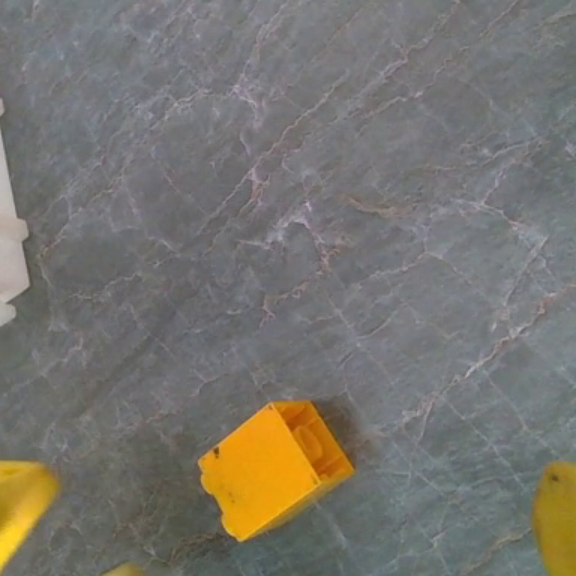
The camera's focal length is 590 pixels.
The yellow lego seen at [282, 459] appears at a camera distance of 19.6 cm.
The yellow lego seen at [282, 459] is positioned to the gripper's right.
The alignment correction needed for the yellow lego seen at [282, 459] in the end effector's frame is 1.5 cm to the right and 7.0 cm down.
